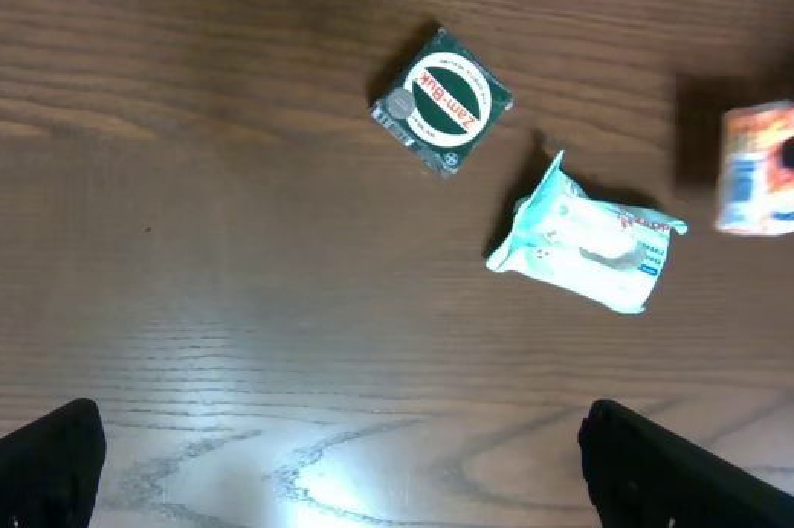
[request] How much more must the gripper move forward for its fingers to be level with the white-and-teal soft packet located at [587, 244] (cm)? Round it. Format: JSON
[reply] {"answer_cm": 21}
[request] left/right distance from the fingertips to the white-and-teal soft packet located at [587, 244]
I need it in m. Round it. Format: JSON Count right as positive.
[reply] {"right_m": 0.15}
